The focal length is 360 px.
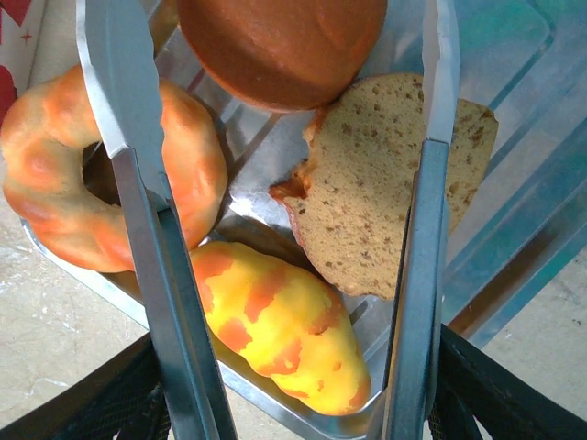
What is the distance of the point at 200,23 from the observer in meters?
0.147

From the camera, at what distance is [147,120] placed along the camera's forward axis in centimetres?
10.1

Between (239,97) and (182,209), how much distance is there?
0.061 m

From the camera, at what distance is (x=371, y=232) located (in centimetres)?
17.8

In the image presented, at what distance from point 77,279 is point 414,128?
0.202 m

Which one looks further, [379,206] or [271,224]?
[271,224]

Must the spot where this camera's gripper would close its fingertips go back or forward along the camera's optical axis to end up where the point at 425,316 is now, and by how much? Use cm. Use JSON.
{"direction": "back", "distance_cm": 2.0}

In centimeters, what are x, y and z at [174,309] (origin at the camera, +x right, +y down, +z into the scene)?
(-2.5, 2.0, 7.7)

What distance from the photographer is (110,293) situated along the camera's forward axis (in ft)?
0.676

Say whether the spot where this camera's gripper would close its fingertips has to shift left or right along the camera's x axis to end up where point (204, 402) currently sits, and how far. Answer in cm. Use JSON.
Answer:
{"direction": "left", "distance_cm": 2.0}

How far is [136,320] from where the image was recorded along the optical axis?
210mm

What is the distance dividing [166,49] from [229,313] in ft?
0.452

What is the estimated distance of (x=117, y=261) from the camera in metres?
0.182

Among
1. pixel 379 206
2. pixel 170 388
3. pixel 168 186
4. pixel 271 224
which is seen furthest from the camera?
pixel 271 224

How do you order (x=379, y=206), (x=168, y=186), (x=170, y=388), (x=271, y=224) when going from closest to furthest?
(x=170, y=388)
(x=168, y=186)
(x=379, y=206)
(x=271, y=224)

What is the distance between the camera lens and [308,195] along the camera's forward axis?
6.84 inches

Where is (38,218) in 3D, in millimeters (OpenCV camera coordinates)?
(-122, 0, 170)

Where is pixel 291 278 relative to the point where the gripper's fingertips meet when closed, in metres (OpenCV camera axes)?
(-0.003, -0.002, 0.086)

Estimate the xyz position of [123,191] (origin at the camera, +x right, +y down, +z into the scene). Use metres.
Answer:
(-0.041, -0.006, 0.085)

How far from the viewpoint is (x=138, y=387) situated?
7.1cm

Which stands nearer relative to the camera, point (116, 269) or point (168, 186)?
point (168, 186)

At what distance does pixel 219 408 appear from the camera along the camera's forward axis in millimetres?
77

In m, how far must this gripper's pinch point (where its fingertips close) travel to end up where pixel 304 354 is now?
0.087

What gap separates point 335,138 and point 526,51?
4.39 inches

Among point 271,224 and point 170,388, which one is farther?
point 271,224

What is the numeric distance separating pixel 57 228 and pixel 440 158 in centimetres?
17.4
